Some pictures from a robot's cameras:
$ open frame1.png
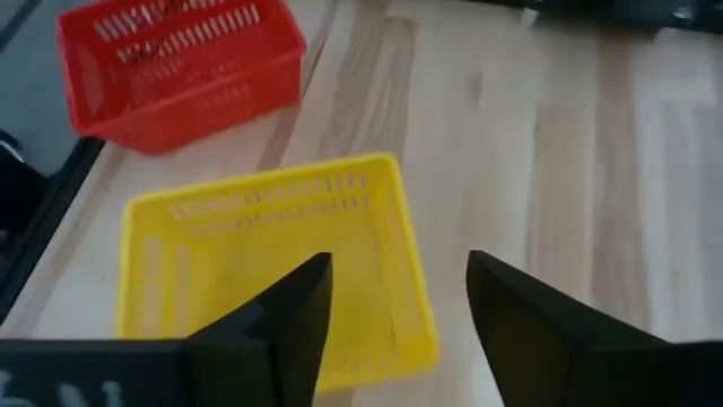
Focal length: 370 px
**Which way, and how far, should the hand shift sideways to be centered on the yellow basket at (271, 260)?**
left: 2.7 inches

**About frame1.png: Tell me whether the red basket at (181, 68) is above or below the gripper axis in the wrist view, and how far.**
up: 2.2 inches

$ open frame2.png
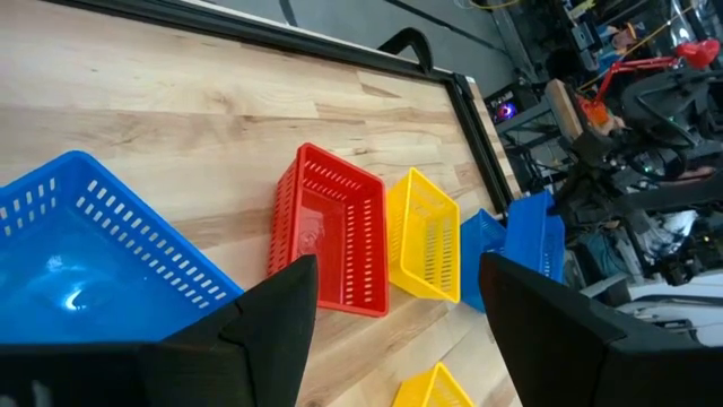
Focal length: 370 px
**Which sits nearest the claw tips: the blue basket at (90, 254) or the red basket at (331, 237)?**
the blue basket

